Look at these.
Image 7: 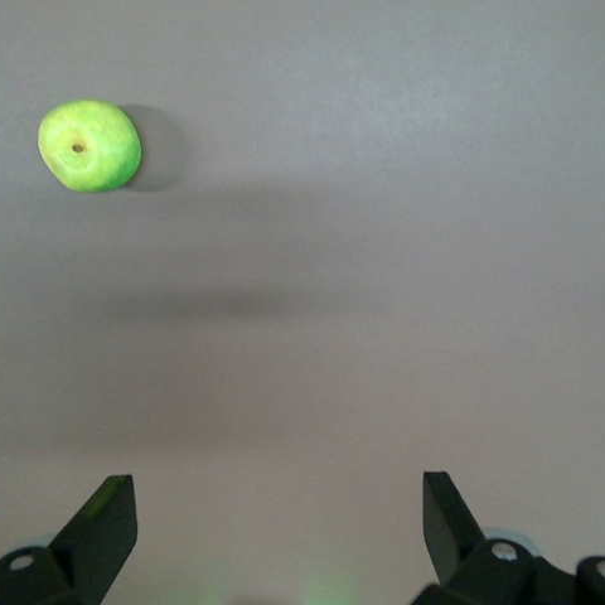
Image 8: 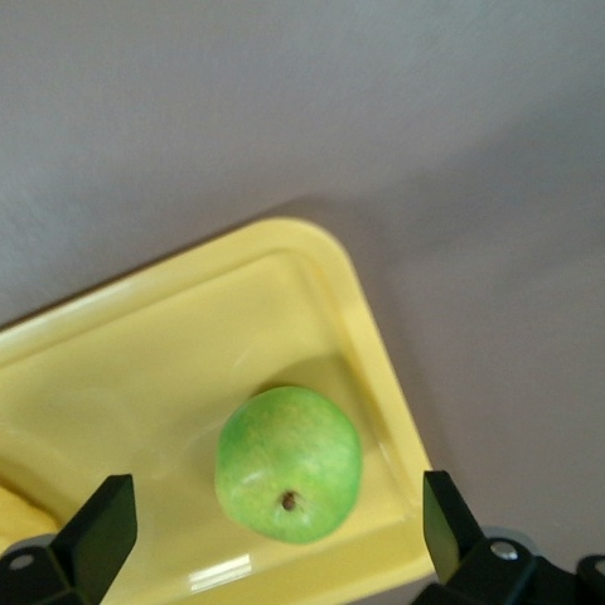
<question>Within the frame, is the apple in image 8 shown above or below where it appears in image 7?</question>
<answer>below</answer>
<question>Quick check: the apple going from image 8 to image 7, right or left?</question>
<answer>left</answer>
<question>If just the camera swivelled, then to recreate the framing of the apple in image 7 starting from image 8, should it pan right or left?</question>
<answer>right</answer>
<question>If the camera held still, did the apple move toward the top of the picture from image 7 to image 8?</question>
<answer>no</answer>
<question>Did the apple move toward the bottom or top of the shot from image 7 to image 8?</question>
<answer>bottom</answer>
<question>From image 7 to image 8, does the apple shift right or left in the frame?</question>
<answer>right</answer>
